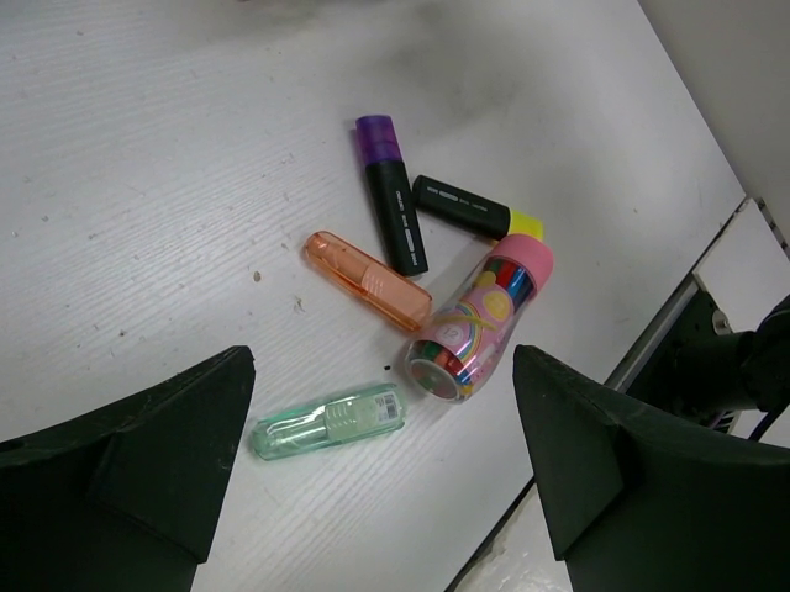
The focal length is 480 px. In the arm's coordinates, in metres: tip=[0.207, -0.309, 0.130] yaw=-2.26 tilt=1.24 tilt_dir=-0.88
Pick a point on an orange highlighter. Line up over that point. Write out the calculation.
Orange highlighter: pixel (396, 296)
Where the gripper would land: (274, 396)
Error right in the picture ≈ 0.066 m
Error up in the picture ≈ 0.060 m
Picture right, in the arm's axes = (cos(yaw), sin(yaw)) = (cos(-2.26), sin(-2.26)) = (-0.636, -0.772)
Picture up, in the arm's axes = (-sin(yaw), cos(yaw)) = (0.772, -0.636)
Move = error right × picture right + error up × picture up = 0.066 × (-0.636, -0.772) + 0.060 × (0.772, -0.636) = (0.004, -0.089) m
New position = tip + move = (0.207, -0.309) + (0.004, -0.089) = (0.211, -0.398) m
Distance to move = √(0.004² + (-0.089)²) = 0.089 m
Lined up before moving (within 0.02 m)? 0.089 ≥ 0.02, so no
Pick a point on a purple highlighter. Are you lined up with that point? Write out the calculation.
Purple highlighter: pixel (385, 169)
Where the gripper would land: (274, 396)
Error right in the picture ≈ 0.055 m
Error up in the picture ≈ 0.140 m
Picture right, in the arm's axes = (cos(yaw), sin(yaw)) = (cos(-2.26), sin(-2.26)) = (-0.636, -0.772)
Picture up, in the arm's axes = (-sin(yaw), cos(yaw)) = (0.772, -0.636)
Move = error right × picture right + error up × picture up = 0.055 × (-0.636, -0.772) + 0.140 × (0.772, -0.636) = (0.073, -0.132) m
New position = tip + move = (0.207, -0.309) + (0.073, -0.132) = (0.280, -0.441) m
Distance to move = √(0.073² + (-0.132)²) = 0.151 m
Lined up (within 0.02 m)? 0.151 ≥ 0.02, so no
